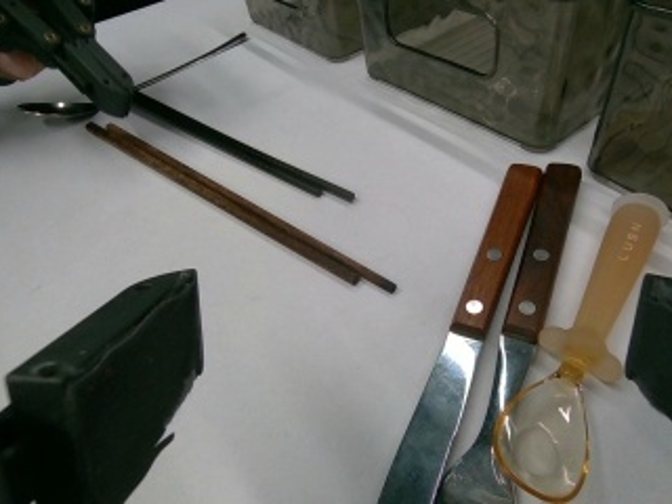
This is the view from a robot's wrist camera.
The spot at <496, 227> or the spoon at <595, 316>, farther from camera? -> spot at <496, 227>
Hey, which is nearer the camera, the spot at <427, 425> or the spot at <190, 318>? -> spot at <190, 318>
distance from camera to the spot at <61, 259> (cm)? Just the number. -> 24
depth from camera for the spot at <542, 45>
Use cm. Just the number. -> 19
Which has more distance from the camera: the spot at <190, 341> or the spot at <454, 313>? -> spot at <454, 313>
